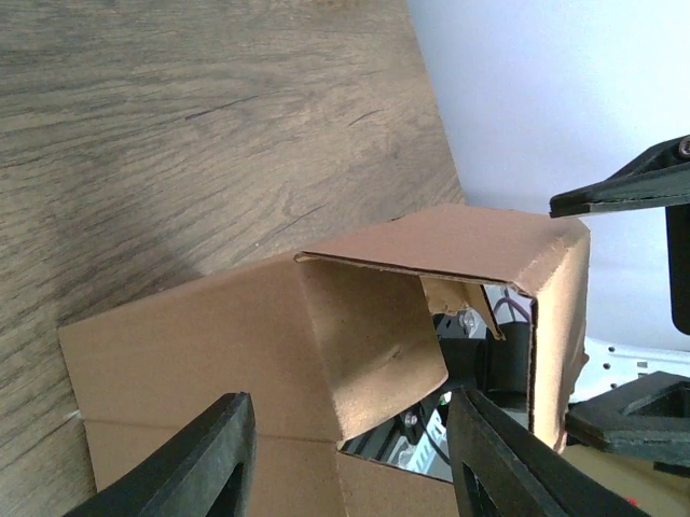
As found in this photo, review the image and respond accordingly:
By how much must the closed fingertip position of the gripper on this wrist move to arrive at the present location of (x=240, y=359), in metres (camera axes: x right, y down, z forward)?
(-0.035, -0.004, 0.037)

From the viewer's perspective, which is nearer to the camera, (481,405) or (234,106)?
(481,405)

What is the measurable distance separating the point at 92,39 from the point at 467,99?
0.530 m

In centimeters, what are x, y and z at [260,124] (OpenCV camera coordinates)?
(-7.2, -11.1, 34.1)

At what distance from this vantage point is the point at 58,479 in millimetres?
209

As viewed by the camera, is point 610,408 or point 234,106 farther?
point 234,106

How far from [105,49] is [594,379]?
46.7 centimetres

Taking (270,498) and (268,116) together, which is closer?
(270,498)

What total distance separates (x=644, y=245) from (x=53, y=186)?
71.0 centimetres

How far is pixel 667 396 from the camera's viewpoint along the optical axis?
14.1cm

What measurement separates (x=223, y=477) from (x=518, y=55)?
0.653 m

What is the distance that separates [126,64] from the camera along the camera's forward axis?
25.8 cm

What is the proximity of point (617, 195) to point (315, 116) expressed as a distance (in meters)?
0.329

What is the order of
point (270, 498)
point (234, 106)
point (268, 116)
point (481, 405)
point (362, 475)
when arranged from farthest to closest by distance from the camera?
point (268, 116), point (234, 106), point (270, 498), point (362, 475), point (481, 405)

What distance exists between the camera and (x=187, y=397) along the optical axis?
0.152m

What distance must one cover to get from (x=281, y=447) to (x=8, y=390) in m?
0.159

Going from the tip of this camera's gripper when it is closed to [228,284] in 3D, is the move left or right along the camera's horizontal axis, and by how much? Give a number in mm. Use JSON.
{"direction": "left", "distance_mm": 40}

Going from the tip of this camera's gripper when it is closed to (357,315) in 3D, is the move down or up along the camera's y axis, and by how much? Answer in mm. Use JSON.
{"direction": "up", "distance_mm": 19}

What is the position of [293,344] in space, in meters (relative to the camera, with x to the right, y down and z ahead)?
(-0.016, 0.023, 0.120)

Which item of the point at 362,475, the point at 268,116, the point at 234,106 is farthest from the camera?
the point at 268,116

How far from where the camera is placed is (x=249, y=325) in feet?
0.426

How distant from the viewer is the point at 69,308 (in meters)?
0.220

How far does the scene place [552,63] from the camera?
0.563 m

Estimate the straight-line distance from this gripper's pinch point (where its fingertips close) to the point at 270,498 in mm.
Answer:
59

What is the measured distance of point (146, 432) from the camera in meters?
0.176

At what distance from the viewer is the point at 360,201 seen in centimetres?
44.0

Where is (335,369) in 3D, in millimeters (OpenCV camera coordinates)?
(-4, 30, 117)
